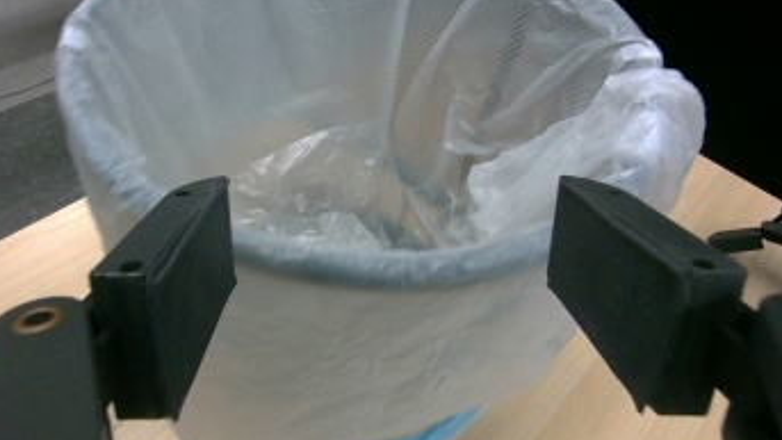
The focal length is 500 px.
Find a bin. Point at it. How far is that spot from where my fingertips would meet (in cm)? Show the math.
Where the fingertips would meet: pixel (397, 208), depth ≈ 11.4 cm
Bin: pixel (349, 55), depth ≈ 32.9 cm
Forward = object depth - fingertip depth = 32.9 - 11.4 = 21.5 cm
Right of the fingertips ≈ -1.4 cm
Down from the fingertips ≈ -8.7 cm
Distance = √(forward² + right² + down²) = √(21.5² + (-1.4)² + (-8.7)²) = 23.2 cm
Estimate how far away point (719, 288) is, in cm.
6.6
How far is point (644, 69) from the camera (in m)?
0.189
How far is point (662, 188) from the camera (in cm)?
16.4
